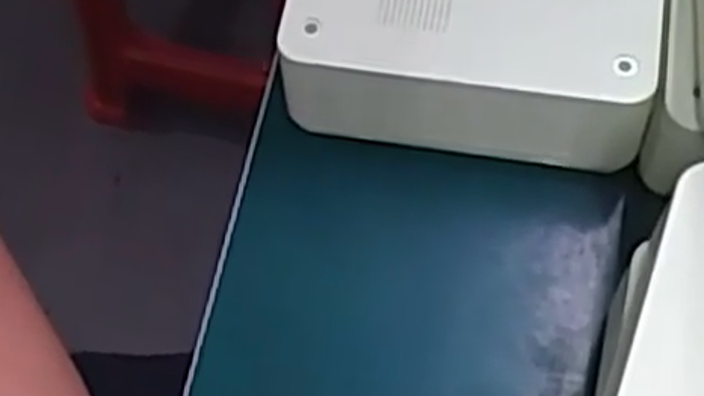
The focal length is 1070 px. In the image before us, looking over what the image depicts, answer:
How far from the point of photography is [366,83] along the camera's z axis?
397mm

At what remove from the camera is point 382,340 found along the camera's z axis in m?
0.407

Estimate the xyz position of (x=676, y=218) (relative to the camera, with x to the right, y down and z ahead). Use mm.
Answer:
(90, 6, 301)

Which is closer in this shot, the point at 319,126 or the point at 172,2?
the point at 319,126

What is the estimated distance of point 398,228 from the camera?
434 millimetres

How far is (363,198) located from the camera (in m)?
0.441

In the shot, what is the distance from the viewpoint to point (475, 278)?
0.419 metres

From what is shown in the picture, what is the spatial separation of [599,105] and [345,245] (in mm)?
114

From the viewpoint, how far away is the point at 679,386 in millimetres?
281

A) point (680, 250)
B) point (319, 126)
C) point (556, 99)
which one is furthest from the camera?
point (319, 126)

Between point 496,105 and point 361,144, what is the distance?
73 millimetres

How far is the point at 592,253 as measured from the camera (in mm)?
421

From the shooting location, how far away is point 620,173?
1.386ft

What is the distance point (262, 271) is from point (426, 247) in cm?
6.7

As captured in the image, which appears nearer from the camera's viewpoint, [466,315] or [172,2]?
[466,315]

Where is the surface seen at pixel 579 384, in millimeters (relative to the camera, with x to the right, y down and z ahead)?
(81, 67, 391)

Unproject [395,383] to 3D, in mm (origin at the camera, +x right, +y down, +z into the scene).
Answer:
(16, 68, 398)

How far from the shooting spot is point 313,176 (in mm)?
439

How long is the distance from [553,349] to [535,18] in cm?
12.1

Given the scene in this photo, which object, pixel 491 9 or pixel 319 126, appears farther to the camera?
pixel 319 126

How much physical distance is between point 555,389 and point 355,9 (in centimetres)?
15.6

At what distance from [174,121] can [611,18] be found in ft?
2.968

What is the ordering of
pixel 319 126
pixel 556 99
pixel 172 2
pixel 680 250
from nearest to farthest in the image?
pixel 680 250, pixel 556 99, pixel 319 126, pixel 172 2
